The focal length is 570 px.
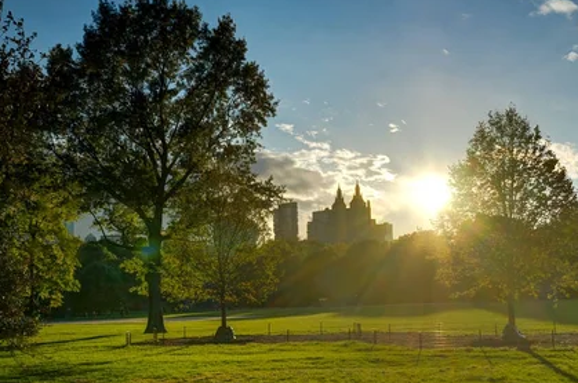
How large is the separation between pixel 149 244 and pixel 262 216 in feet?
28.0

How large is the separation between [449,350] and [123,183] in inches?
932

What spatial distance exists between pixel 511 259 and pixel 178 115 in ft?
78.5

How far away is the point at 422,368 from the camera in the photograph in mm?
22446

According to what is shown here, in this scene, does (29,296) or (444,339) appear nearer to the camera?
(29,296)

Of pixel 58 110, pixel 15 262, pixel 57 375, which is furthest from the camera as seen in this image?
pixel 58 110

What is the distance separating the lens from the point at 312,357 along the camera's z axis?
88.7ft

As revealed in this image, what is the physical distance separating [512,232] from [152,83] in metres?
25.7

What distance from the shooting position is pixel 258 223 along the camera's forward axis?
42.2 metres

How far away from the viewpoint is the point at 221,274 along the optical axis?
41.4 metres

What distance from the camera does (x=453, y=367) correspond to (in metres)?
22.5

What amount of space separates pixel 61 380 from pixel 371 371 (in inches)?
464

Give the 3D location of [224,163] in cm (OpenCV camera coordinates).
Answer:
(-457, -197, 4079)

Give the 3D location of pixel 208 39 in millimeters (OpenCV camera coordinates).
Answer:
(-5565, -10591, 40791)

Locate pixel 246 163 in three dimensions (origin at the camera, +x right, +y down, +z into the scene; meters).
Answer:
(-3.11, -2.04, 42.04)

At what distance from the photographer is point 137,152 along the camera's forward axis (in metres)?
40.9

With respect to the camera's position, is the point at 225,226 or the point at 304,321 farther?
the point at 304,321

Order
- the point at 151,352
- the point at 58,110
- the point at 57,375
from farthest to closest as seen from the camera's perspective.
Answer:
the point at 58,110 > the point at 151,352 > the point at 57,375

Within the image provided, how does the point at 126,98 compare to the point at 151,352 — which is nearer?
the point at 151,352

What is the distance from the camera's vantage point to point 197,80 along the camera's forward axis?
40.4m

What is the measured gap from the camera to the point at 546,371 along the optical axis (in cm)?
2106

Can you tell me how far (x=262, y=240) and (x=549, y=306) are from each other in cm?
4931

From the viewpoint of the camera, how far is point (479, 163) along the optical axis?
36.3 m
